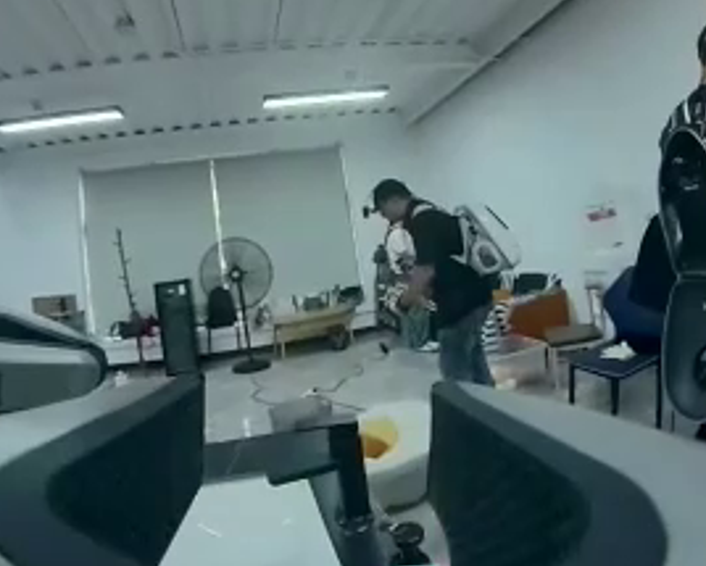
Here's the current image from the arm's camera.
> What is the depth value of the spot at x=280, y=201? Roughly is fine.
4.86 meters
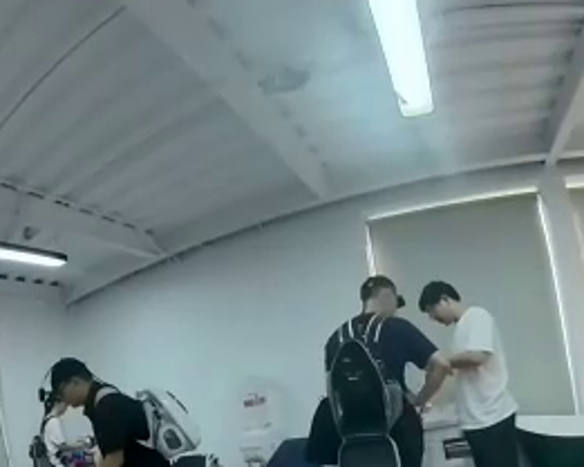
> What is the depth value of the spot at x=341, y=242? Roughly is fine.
2.99 meters
